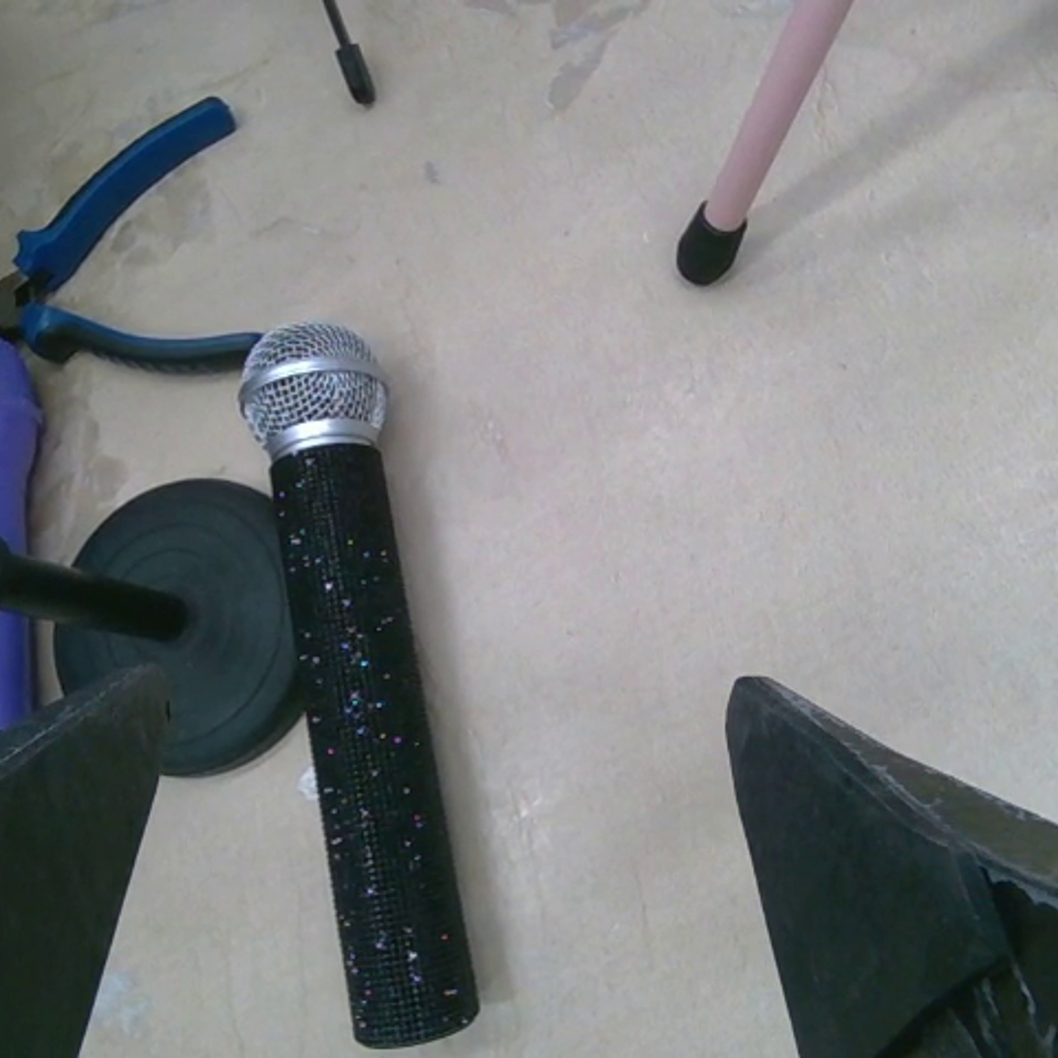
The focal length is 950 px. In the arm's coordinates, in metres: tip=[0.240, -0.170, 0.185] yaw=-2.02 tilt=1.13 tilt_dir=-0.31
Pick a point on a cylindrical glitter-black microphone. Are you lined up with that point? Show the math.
Cylindrical glitter-black microphone: at (351, 618)
Going straight down, the gripper lands at: (615, 745)
Error right in the picture: about -0.077 m
Error up in the picture: about 0.038 m
Picture right, in the arm's axes = (cos(yaw), sin(yaw)) = (cos(-2.02), sin(-2.02)) = (-0.434, -0.901)
Picture up, in the arm's axes = (-sin(yaw), cos(yaw)) = (0.901, -0.434)
Move = error right * picture right + error up * picture up = -0.077 * (-0.434, -0.901) + 0.038 * (0.901, -0.434) = (0.068, 0.053) m
New position = tip + move = (0.240, -0.170) + (0.068, 0.053) = (0.308, -0.117) m
Length of the move = sqrt(0.068^2 + 0.053^2) = 0.086 m
Lined up (within 0.02 m)? 0.086 >= 0.02, so no
